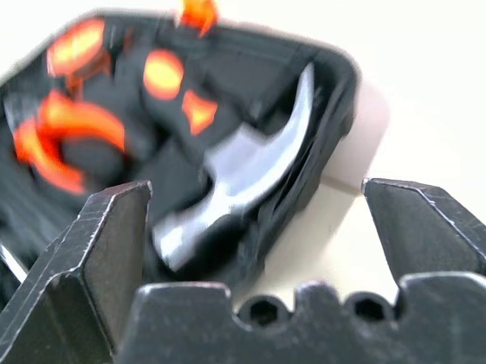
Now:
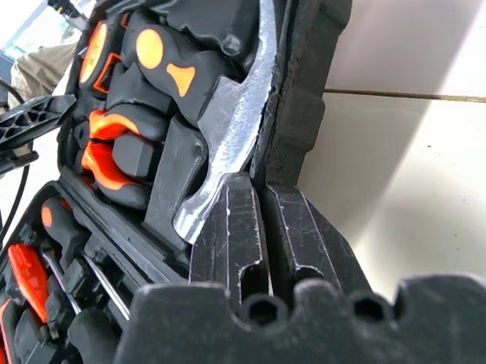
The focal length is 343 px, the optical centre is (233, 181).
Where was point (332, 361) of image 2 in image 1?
on the gripper
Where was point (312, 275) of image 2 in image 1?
on the gripper
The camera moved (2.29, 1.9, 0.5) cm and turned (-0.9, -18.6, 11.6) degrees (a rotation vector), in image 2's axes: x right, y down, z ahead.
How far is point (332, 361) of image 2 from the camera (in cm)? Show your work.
In image 1: it moves with the camera, so can't triangulate
Estimated depth ≈ 4.1 cm
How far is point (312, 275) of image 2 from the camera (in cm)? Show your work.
In image 1: it moves with the camera, so can't triangulate
Estimated depth ≈ 6.2 cm
